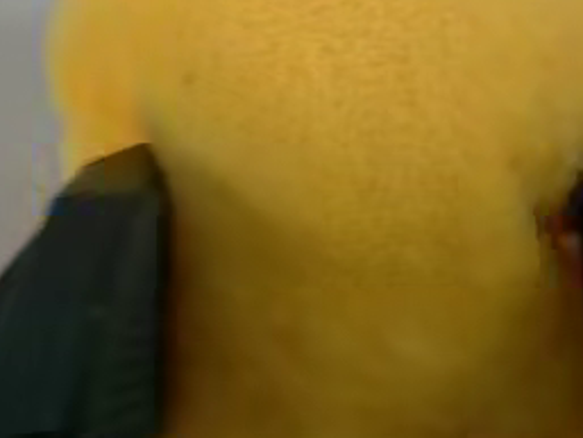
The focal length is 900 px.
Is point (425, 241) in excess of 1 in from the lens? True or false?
True.
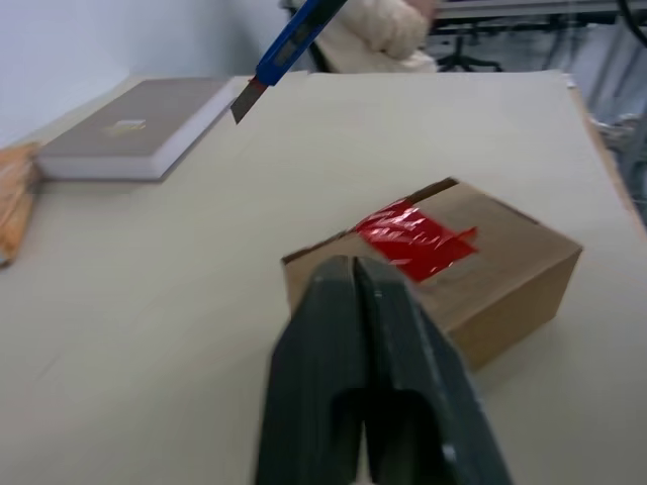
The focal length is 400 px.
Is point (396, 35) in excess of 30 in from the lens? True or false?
True.
